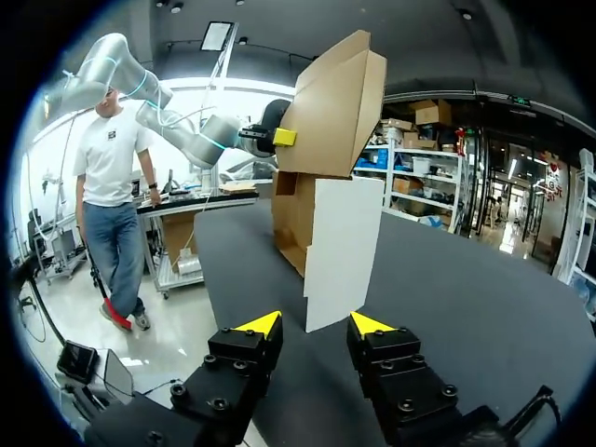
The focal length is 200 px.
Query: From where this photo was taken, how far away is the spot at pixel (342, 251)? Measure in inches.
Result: Depth: 6.4 in.
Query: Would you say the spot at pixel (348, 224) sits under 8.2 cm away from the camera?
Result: nope
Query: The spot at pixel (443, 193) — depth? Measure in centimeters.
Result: Looks like 236.9 cm.
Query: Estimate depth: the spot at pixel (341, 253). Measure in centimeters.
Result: Roughly 16.2 cm.
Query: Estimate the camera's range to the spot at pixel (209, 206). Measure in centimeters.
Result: Depth: 125.1 cm.
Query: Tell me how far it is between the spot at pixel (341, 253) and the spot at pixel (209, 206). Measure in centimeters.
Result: About 135.0 cm, straight-line.
